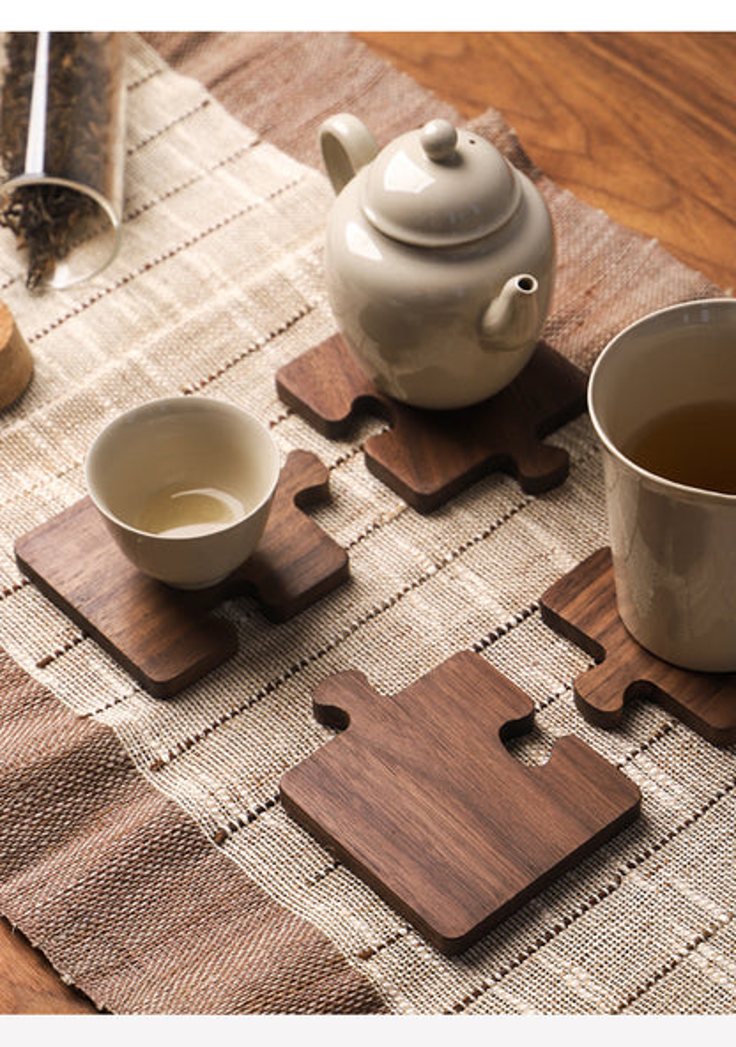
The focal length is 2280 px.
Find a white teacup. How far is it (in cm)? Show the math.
Pixel: (184, 487)
Edge pixels: (145, 404), (227, 575)
Apparent size = √((227 - 145)² + (575 - 404)²) = 190 px
Actual size ≈ 6.4 cm
Depth = focal length × actual size / apparent size = 2280 × 6.4 / 190 = 76.8 cm
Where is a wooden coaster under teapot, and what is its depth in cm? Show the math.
Pixel: (443, 434)
Edge pixels: (283, 402), (567, 455)
Apparent size = √((567 - 283)² + (455 - 402)²) = 289 px
Actual size ≈ 10.3 cm
Depth = focal length × actual size / apparent size = 2280 × 10.3 / 289 = 81.3 cm
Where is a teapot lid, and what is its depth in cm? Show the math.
Pixel: (439, 188)
Edge pixels: (363, 191), (519, 184)
Apparent size = √((519 - 363)² + (191 - 184)²) = 156 px
Actual size ≈ 5.2 cm
Depth = focal length × actual size / apparent size = 2280 × 5.2 / 156 = 76.0 cm
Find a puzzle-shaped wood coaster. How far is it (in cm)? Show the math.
Pixel: (452, 796)
Edge pixels: (310, 757), (607, 839)
Apparent size = √((607 - 310)² + (839 - 757)²) = 308 px
Actual size ≈ 9.7 cm
Depth = focal length × actual size / apparent size = 2280 × 9.7 / 308 = 71.8 cm
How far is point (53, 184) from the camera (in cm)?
89.6
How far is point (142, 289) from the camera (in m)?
0.87
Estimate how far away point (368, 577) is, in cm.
78.3
